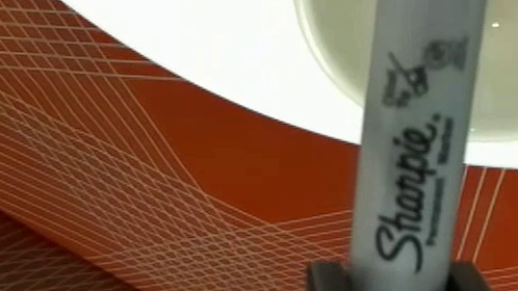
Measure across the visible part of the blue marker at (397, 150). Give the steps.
Actual size ≈ 2.0 cm
Endpoints: (361, 146), (463, 159)
Apparent size = √((463 - 361)² + (159 - 146)²) = 103 px
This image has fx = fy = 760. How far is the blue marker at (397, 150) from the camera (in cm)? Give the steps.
Depth = focal length × actual size / apparent size = 760 × 2.0 / 103 = 14.8 cm
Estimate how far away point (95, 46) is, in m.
0.636
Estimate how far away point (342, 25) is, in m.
0.252
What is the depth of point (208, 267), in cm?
84.0
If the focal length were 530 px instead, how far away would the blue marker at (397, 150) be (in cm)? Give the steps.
Depth = focal length × actual size / apparent size = 530 × 2.0 / 103 = 10.3 cm
